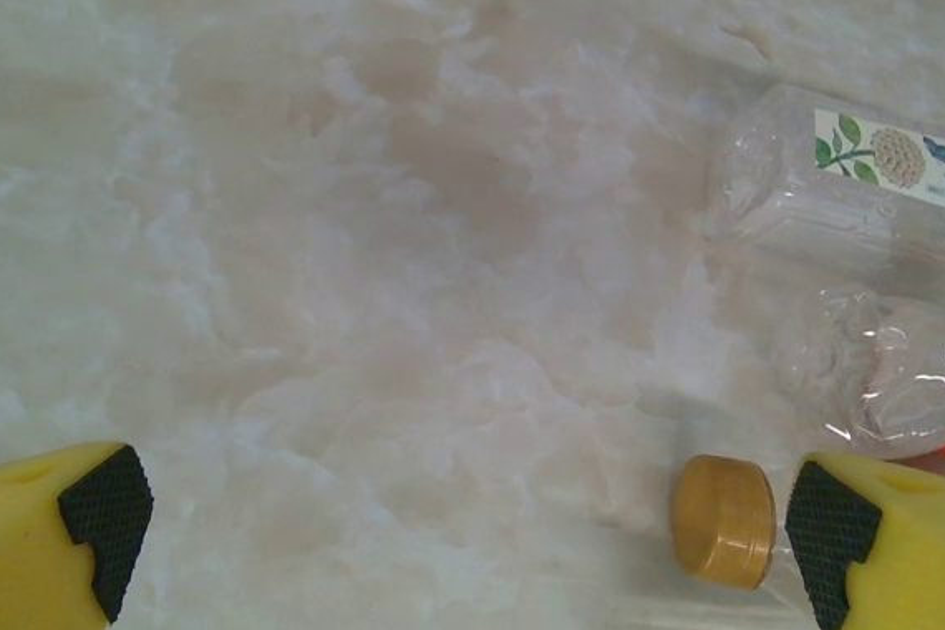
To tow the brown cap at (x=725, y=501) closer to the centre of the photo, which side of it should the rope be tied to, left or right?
Left
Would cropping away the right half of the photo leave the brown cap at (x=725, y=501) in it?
No
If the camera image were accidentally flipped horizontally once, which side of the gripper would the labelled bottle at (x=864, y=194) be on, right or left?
Left
